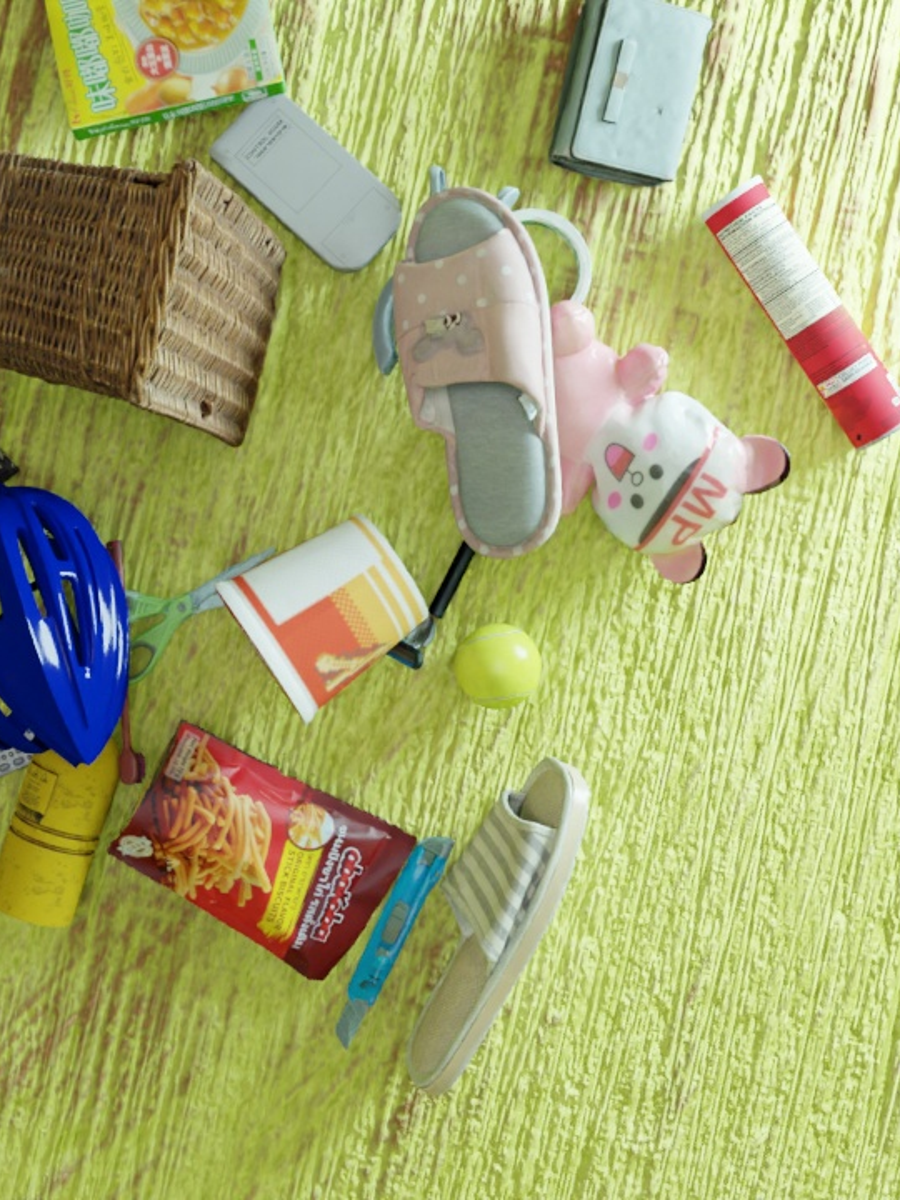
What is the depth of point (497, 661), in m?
1.13
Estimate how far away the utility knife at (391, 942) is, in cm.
119.6
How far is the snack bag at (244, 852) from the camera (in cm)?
119.1
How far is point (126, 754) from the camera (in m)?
1.17
